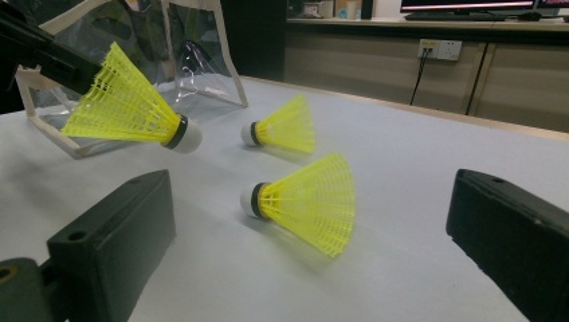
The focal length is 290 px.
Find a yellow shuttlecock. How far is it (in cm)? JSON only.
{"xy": [289, 200], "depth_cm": 19.0}
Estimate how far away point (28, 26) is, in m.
0.190
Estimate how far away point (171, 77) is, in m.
0.434
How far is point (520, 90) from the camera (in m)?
1.224
